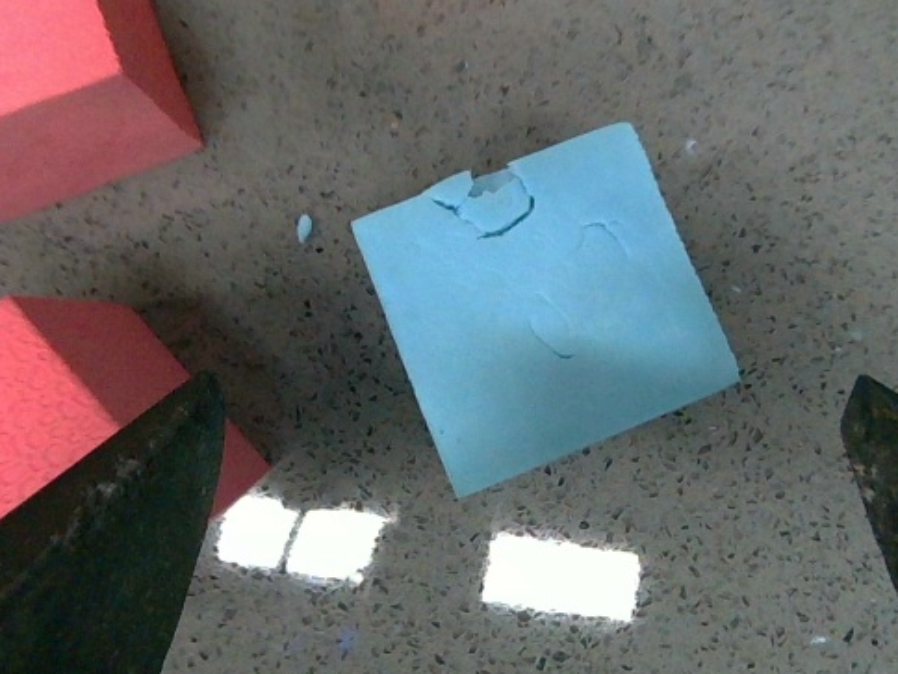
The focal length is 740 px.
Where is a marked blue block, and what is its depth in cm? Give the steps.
Location: (553, 320)
Edge pixels: (402, 359), (682, 244)
Size in the image = √((682 - 402)² + (359 - 244)²) = 303 px
Physical size ≈ 5.9 cm
Depth = focal length · physical size / size in the image = 740 · 5.9 / 303 = 14.4 cm
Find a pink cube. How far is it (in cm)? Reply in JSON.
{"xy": [25, 90], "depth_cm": 14.2}
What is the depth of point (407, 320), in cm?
14.2
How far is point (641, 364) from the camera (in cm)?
14.4
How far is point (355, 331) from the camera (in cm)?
19.9
